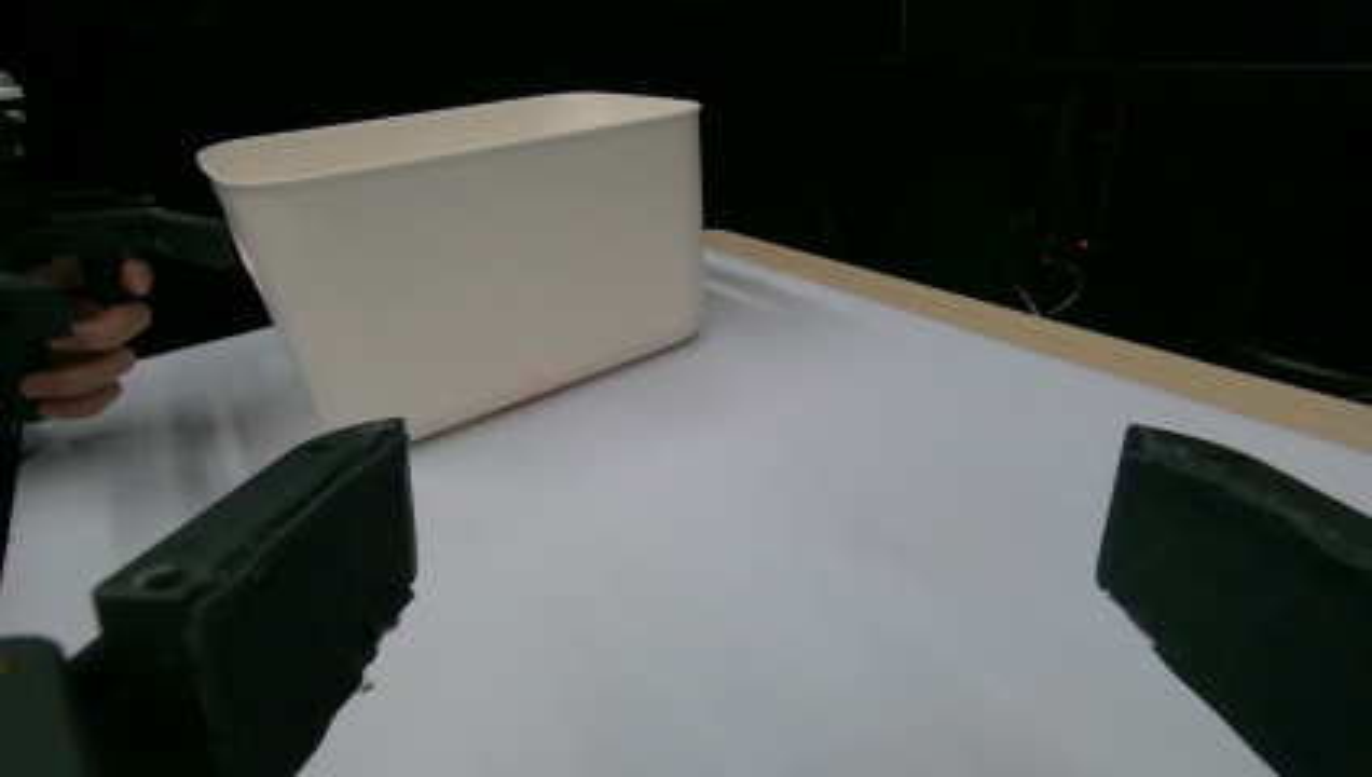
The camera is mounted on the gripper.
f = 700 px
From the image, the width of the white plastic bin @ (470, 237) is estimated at 24 centimetres.
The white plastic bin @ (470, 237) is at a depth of 35 centimetres.
